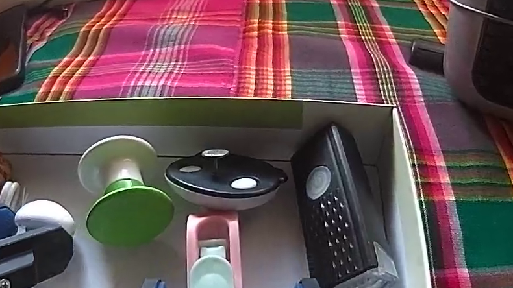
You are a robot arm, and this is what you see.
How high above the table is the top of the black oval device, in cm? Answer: 2.6 cm
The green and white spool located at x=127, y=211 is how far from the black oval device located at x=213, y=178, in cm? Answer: 3.4 cm
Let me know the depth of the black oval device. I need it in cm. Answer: 14.8 cm
